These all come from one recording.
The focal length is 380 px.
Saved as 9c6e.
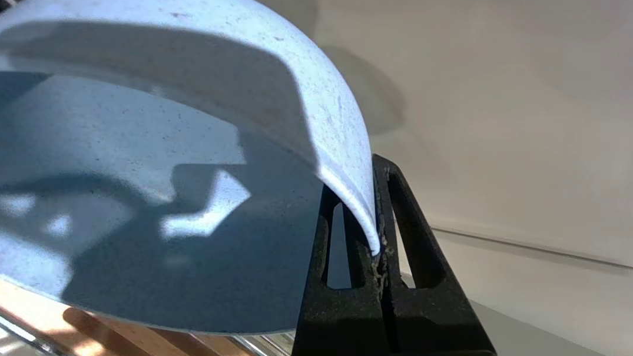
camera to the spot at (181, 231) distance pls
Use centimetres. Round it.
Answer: about 18 cm
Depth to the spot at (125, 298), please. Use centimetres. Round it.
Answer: about 16 cm
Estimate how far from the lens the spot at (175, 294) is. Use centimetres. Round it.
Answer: about 17 cm
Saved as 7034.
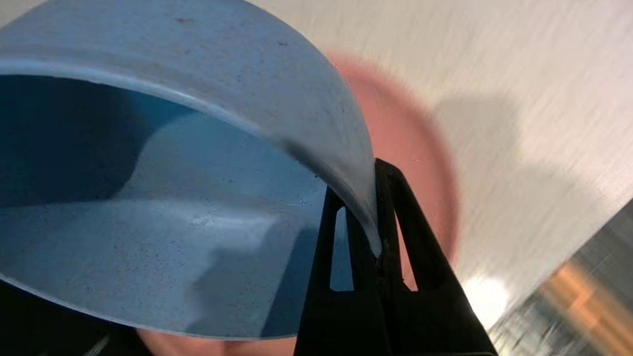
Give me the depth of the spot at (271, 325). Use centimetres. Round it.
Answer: about 16 cm
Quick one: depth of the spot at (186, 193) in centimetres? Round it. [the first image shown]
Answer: about 18 cm
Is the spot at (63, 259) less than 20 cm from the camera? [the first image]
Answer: yes
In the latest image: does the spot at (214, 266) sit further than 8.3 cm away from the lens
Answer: yes
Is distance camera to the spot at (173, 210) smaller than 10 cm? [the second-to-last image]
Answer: no
